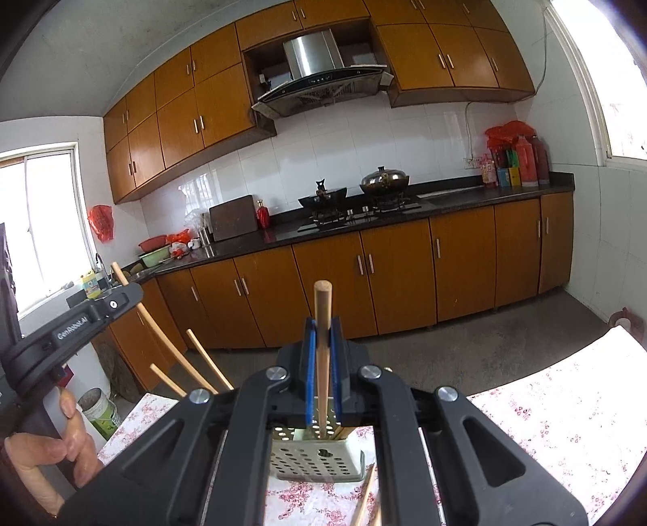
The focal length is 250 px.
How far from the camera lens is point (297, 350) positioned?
9.5 centimetres

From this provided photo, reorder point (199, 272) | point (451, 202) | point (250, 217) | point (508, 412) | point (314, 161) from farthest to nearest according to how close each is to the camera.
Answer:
1. point (250, 217)
2. point (314, 161)
3. point (199, 272)
4. point (451, 202)
5. point (508, 412)

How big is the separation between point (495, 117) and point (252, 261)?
2.11 meters

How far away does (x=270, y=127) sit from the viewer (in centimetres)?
156.9

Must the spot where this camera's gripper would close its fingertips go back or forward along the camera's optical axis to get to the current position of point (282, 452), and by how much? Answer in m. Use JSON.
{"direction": "forward", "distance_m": 0.089}

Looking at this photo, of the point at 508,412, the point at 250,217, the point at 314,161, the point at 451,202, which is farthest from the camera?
the point at 250,217

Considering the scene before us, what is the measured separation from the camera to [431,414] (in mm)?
61

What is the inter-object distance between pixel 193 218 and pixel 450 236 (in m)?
1.93

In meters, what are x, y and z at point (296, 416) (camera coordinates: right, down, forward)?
(-0.007, 0.044, 0.062)

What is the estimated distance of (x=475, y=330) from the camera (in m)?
1.27

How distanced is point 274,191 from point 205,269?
30.74 inches

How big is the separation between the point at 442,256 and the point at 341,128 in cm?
112.4

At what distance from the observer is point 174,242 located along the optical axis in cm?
189.7

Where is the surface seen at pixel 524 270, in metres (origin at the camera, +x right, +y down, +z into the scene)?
(1.264, 0.042, 1.179)

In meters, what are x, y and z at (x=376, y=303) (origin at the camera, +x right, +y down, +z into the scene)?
(0.308, 0.226, 1.392)

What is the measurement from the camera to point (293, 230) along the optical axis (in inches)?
59.24

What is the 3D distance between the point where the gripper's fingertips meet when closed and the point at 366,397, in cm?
6.2

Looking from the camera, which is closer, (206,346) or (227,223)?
(206,346)

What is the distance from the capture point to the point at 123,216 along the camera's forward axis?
1782mm

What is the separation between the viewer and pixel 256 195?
184.2 centimetres

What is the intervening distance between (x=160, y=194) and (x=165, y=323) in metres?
1.25

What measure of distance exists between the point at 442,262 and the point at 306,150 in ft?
3.96

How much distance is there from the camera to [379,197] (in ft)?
4.69

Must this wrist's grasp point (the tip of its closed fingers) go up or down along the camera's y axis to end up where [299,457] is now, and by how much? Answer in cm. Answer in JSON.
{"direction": "down", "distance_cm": 18.5}

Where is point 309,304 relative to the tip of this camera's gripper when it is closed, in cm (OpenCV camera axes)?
(-7.9, 19.6, 131.4)

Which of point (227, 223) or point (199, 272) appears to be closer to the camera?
point (199, 272)

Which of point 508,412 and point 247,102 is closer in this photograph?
point 508,412
